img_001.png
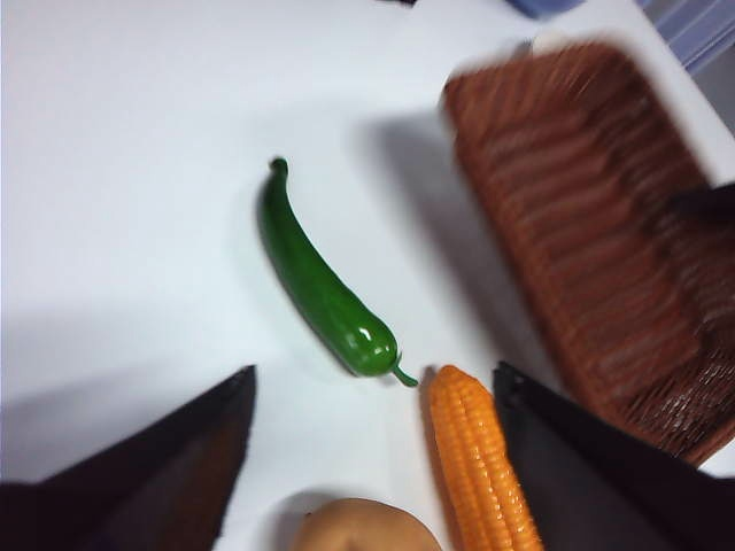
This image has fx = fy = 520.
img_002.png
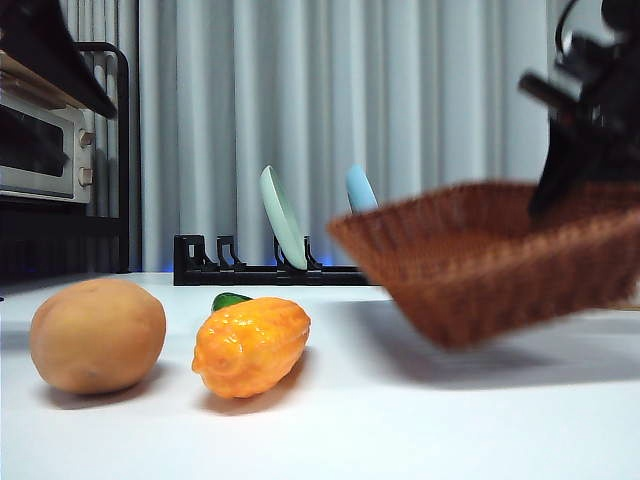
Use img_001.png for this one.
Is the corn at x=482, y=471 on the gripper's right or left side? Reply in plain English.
Measured against the claw, the corn at x=482, y=471 lies right.
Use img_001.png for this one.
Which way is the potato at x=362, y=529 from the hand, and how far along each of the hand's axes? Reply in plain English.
The fingertips will meet the potato at x=362, y=529 after a gripper-frame move of 0.6cm left, 10.4cm down and 5.3cm forward.
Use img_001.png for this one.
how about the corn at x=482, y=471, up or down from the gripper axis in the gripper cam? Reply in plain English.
In the camera picture, the vertical way to aim at the corn at x=482, y=471 is down.
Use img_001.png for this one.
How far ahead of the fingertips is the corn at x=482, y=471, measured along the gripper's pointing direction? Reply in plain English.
Counting only the direction the gripper points, the corn at x=482, y=471 is ahead of the jaw tips by 11.0cm.
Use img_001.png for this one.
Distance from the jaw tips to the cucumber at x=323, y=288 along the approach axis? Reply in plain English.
Along where the gripper points, the separation between its tips and the cucumber at x=323, y=288 is 17.0cm.
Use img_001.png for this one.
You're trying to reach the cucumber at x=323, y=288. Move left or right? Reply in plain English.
The cucumber at x=323, y=288 lies to the gripper's left.
